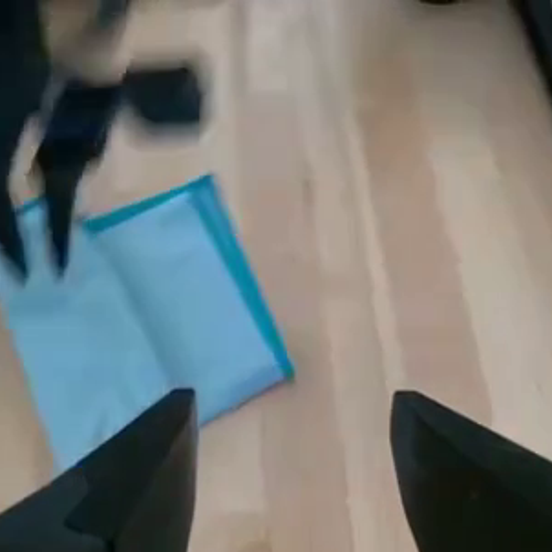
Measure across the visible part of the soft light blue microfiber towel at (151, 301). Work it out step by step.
Actual span ≈ 16.6 cm
Edge pixels: (17, 346), (249, 269)
Span in pixels = √((249 - 17)² + (346 - 269)²) = 244 px
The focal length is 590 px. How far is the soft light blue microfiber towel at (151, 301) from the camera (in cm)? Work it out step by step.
Depth = focal length · actual span / span in pixels = 590 · 16.6 / 244 = 40.1 cm
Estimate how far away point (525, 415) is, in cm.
35.8
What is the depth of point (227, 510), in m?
0.347
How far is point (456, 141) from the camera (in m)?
0.448
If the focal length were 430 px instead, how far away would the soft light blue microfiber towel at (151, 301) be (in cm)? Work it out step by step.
Depth = focal length · actual span / span in pixels = 430 · 16.6 / 244 = 29.3 cm
